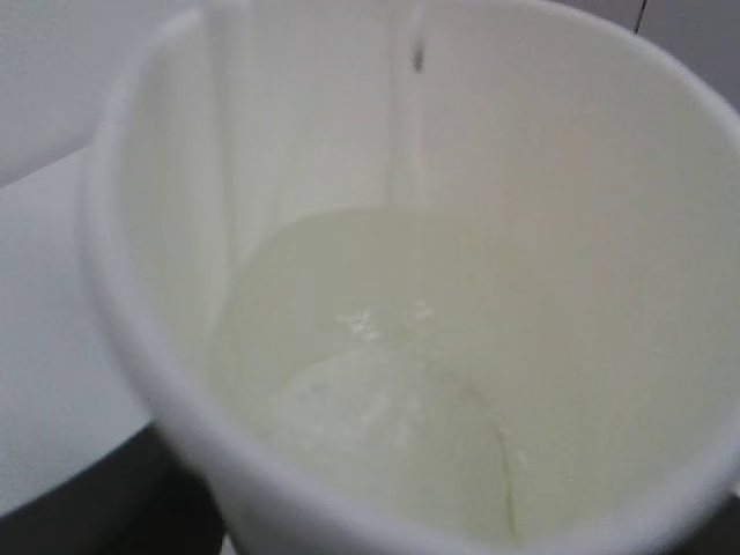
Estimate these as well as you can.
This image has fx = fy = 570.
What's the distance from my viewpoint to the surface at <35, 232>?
about 39.5 centimetres
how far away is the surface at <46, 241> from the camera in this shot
about 38.7 centimetres
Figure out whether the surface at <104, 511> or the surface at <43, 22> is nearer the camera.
the surface at <104, 511>
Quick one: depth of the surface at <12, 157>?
about 44.7 centimetres
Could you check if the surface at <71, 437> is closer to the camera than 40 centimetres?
yes
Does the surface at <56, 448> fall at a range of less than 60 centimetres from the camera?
yes
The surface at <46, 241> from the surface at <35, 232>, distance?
about 1.5 centimetres
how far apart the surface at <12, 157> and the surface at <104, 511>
about 46.3 centimetres
